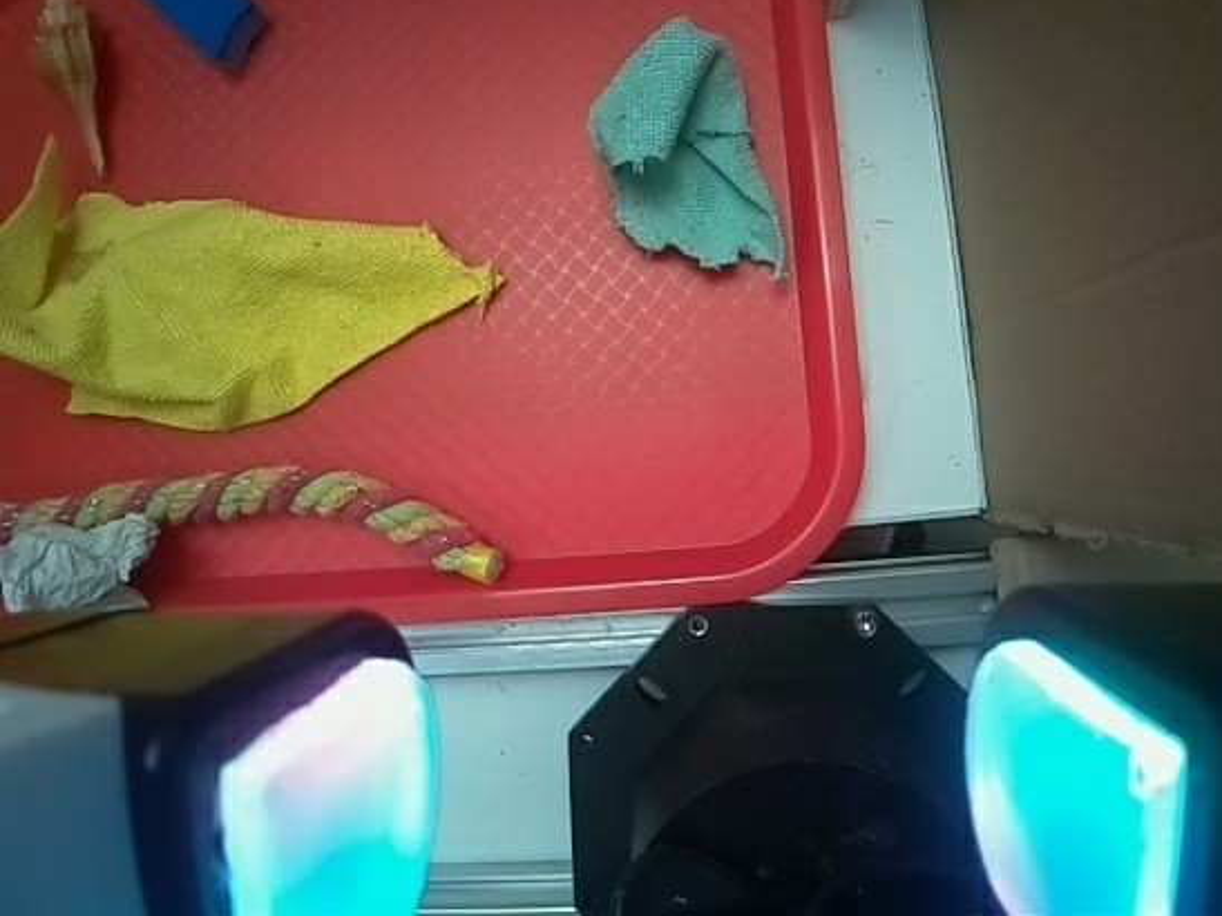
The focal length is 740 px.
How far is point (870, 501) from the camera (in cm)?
27.9
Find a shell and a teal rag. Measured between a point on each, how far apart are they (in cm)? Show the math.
Shell: at (68, 63), depth: about 27.1 cm
Teal rag: at (693, 146), depth: about 27.4 cm
Gap across the image: about 25.5 cm
Depth gap = 27.4 - 27.1 = 0.3 cm
Straight-line distance = sqrt(gap across the image^2 + depth gap^2) = sqrt(25.5^2 + 0.3^2) = 25.5 cm
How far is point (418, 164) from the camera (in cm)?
28.8
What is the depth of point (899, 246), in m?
0.284
